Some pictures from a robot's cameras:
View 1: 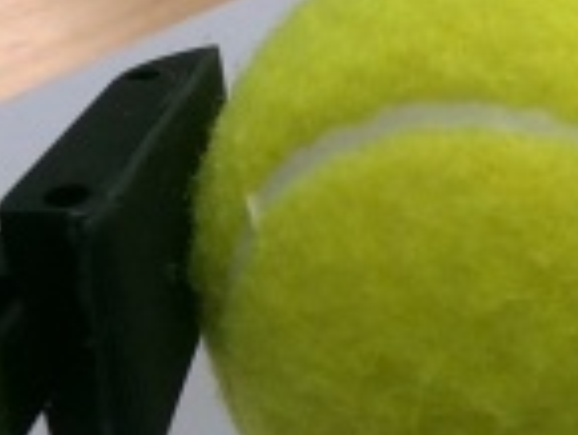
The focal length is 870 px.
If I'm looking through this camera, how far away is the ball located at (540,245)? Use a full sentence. The ball located at (540,245) appears at a camera distance of 0.069 m.
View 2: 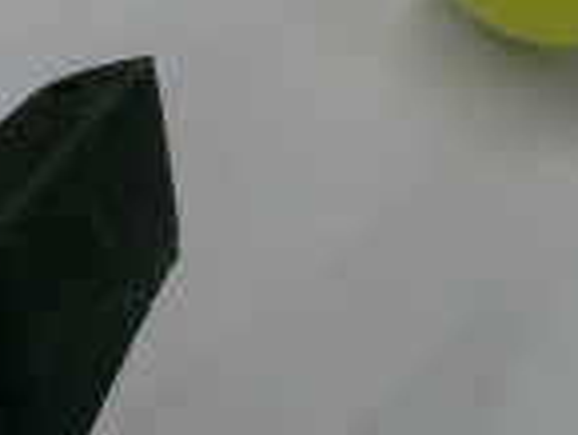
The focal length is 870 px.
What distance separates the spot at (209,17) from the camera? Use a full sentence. The spot at (209,17) has a depth from the camera of 0.238 m.
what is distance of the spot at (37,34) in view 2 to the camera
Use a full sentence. The camera is separated from the spot at (37,34) in view 2 by 0.236 m.
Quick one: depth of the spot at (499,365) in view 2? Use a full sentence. The distance between the lens and the spot at (499,365) in view 2 is 0.181 m.
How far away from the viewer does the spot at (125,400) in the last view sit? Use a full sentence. Looking through the camera, the spot at (125,400) in the last view is about 0.182 m away.
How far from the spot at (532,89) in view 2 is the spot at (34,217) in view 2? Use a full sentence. A string stretched from the spot at (34,217) in view 2 to the spot at (532,89) in view 2 would measure 0.170 m.
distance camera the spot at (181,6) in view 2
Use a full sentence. From the lens, the spot at (181,6) in view 2 is about 0.241 m away.
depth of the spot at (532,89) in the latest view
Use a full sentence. Measured from the camera, the spot at (532,89) in the latest view is 0.222 m away.
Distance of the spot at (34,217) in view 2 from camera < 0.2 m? yes
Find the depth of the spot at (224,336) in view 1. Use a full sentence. Measured from the camera, the spot at (224,336) in view 1 is 0.089 m away.
